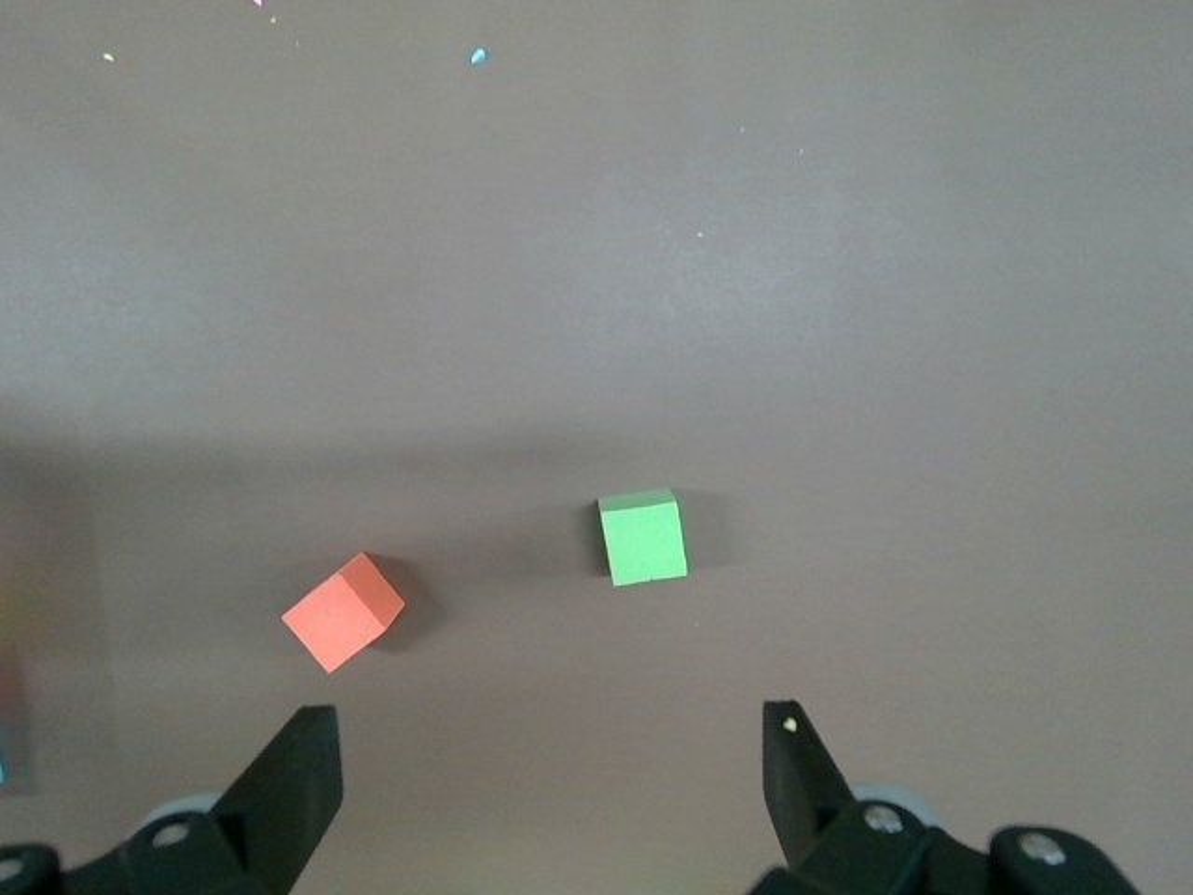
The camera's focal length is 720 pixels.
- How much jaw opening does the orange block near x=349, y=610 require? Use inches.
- My estimate is 3.2 in.
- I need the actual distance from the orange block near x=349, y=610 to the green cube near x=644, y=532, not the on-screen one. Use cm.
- My estimate is 23.9 cm.
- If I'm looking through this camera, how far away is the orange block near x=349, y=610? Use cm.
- About 56.4 cm from the camera.
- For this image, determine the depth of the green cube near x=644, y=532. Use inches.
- Close to 21.9 in.
